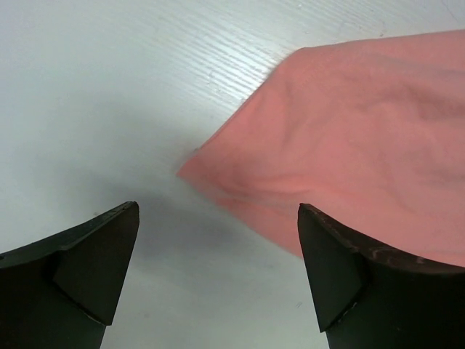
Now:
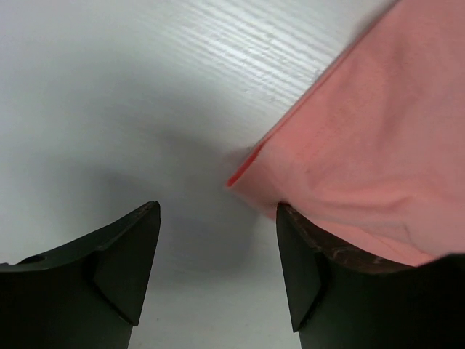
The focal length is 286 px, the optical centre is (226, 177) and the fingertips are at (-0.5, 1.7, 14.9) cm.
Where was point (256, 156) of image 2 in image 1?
[200, 155]
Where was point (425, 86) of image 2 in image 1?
[307, 111]
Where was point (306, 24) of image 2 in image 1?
[233, 69]
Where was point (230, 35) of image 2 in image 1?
[183, 75]
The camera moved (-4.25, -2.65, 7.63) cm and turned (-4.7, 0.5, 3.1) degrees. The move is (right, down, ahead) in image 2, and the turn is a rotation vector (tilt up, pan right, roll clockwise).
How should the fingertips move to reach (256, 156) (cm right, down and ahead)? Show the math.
In image 1: (200, 155)
Lens distortion: small
Without the rotation = (200, 155) rotated by (4.7, -0.5, -3.1) degrees = (195, 133)
Shift in x = 195 - 256 = -61 px
Pixels from centre = 195 - 226 = -31 px
Depth = (focal length * move right - pixels from centre * move ahead) / shift = (286 * (-4.25) - (-31) * 7.63) / (-61) = (-1215.5 - (-236.53)) / (-61) = -978.97 / (-61) = 16.0 cm
Right of the camera = (x - centre x) * depth / focal length = (256 - 226) * 16.0 / 286 = 1.7 cm
Down from the camera = (y - centre y) * depth / focal length = (156 - 177) * 16.0 / 286 = -1.2 cm
From the fingertips = (right, down, depth) - fingertips = (1.7, -1.2, 16.0) - (-0.5, 1.7, 14.9) = (2.2, -2.9, 1.1) cm
Between the fingers? no
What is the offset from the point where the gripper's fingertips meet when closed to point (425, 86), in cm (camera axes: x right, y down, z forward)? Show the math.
In image 1: (307, 111)
Lens distortion: small
Without the rotation = (307, 111) rotated by (4.7, -0.5, -3.1) degrees = (302, 82)
Shift in x = 302 - 425 = -123 px
Pixels from centre = 302 - 226 = 76 px
Depth = (focal length * move right - pixels from centre * move ahead) / shift = (286 * (-4.25) - 76 * 7.63) / (-123) = (-1215.5 - 579.88) / (-123) = -1795.38 / (-123) = 14.6 cm
Right of the camera ~ 10.3 cm
Down from the camera ~ -4.7 cm
From the fingertips = (right, down, depth) - fingertips = (10.3, -4.7, 14.6) - (-0.5, 1.7, 14.9) = (10.8, -6.4, -0.3) cm
Between the fingers? no
